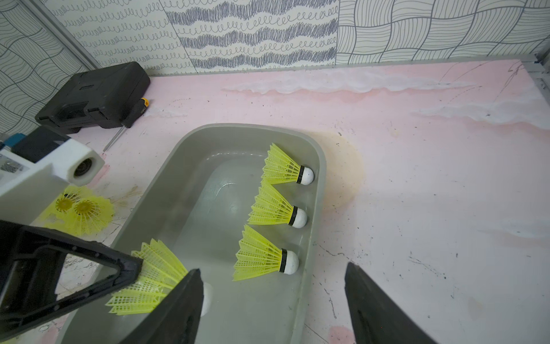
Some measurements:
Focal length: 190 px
**Is the near-end shuttlecock at pixel column 281, row 170 to the gripper's left or to its right?**
right

**I need the approach-axis distance from the fingertips to the neon-yellow shuttlecock at pixel column 88, row 216.**
about 22 centimeters

**What is the remaining forward travel for the fingers to reach the near-end shuttlecock at pixel column 281, row 170?**
about 19 centimeters

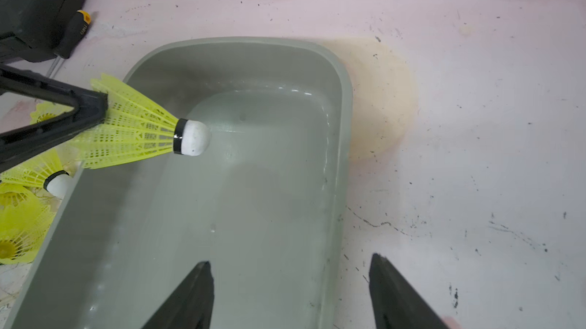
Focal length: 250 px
**Is the neon-yellow shuttlecock at pixel column 17, row 227 to the gripper's left or to its right?**
left

**I need the approach-axis distance from the fingertips to the neon-yellow shuttlecock at pixel column 17, row 227.**
about 15 centimeters

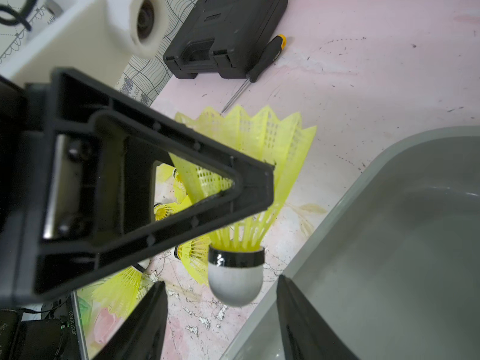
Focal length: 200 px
**Is the screwdriver at pixel column 271, row 51 to the gripper's left or to its right?**
right

**I need the approach-axis distance from the fingertips to the screwdriver at pixel column 271, row 51.**
about 34 centimeters

